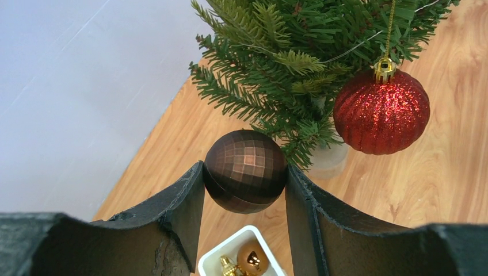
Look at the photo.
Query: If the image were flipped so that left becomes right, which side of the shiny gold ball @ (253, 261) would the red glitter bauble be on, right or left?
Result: Left
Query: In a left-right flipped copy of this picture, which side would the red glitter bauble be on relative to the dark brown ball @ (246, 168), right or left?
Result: Left
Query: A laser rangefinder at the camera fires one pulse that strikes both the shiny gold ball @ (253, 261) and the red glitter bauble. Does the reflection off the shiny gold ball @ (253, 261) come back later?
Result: Yes
